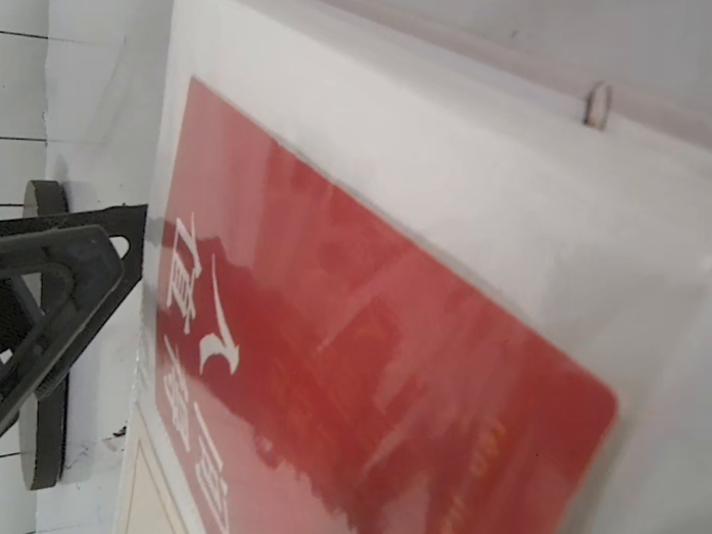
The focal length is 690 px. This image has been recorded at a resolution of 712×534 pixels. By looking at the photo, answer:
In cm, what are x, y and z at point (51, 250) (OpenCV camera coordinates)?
(-8.6, -0.5, 19.1)

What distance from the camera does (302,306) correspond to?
0.124m

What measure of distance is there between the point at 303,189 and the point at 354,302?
0.023 metres

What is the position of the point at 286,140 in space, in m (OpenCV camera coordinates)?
(-0.013, -0.022, 0.126)

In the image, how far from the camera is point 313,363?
12.1 cm

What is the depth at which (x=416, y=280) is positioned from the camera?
0.324ft

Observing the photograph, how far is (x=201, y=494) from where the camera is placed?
17.0cm

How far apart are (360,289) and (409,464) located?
0.026 metres

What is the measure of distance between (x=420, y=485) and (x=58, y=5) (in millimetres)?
491

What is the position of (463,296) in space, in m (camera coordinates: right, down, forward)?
(0.014, 0.003, 0.091)

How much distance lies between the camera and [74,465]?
444 mm

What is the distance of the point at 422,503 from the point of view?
96 mm

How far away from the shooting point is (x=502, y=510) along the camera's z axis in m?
0.084

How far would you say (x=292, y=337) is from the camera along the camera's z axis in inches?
5.00

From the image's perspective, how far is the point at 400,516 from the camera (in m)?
0.099

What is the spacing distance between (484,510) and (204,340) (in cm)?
10.1

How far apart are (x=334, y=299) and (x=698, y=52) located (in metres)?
0.063
